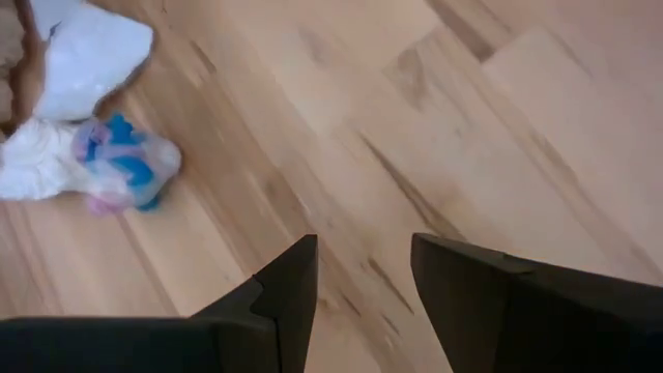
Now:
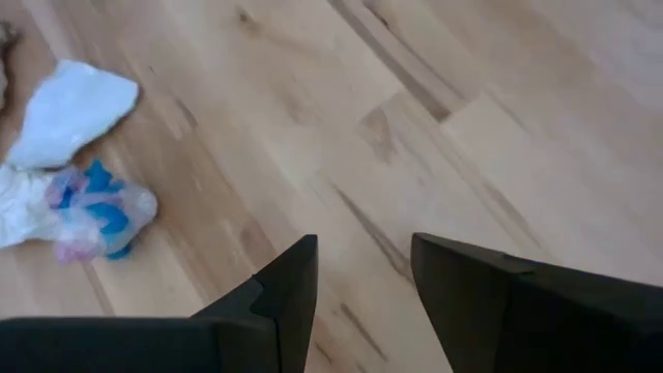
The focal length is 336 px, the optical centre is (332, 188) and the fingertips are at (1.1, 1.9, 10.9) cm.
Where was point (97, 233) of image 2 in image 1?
[125, 186]
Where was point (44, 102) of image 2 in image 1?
[62, 51]
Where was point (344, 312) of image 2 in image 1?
[372, 267]
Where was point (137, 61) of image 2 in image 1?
[149, 2]
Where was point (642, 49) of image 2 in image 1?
out of view
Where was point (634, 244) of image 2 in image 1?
out of view
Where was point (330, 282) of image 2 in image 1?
[357, 234]
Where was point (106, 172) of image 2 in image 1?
[127, 124]
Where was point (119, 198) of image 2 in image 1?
[142, 151]
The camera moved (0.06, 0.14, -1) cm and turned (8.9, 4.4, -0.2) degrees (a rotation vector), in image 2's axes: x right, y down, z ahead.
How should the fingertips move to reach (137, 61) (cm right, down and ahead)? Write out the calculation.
Same point in image 1: (149, 2)
Lens distortion: small
Without the rotation = (149, 2) rotated by (-8.9, -4.4, 0.2) degrees = (129, 58)
Parallax in x = 129 − 137 = -8 px, too small to triangulate
Estimated depth ≈ 23.6 cm
Right of the camera ≈ -13.9 cm
Down from the camera ≈ -9.0 cm
Offset = (right, down, depth) − fingertips = (-13.9, -9.0, 23.6) − (1.1, 1.9, 10.9) = (-15.0, -10.9, 12.7) cm
Between the fingers? no
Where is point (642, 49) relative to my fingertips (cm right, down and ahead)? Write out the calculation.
Same point in image 1: out of view, so can't triangulate
Estimated depth ≈ 18.5 cm
Right of the camera = (x − centre x) × depth / focal length = (642 − 332) × 18.5 / 336 = 17.1 cm
Down from the camera = (y − centre y) × depth / focal length = (49 − 188) × 18.5 / 336 = -7.7 cm
Offset = (right, down, depth) − fingertips = (17.1, -7.7, 18.5) − (1.1, 1.9, 10.9) = (16.0, -9.6, 7.6) cm
Between the fingers? no
